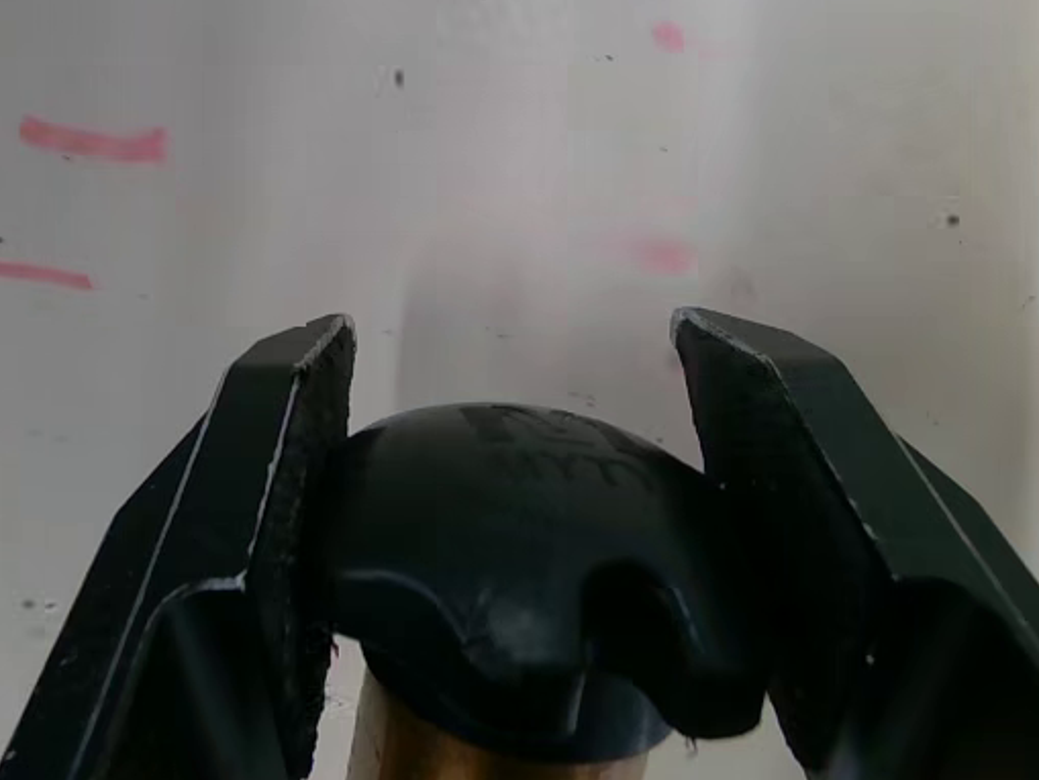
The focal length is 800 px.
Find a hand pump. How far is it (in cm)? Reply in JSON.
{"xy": [499, 580], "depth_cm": 6.2}
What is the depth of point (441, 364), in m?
0.13
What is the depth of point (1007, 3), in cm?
14.4
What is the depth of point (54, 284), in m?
0.13
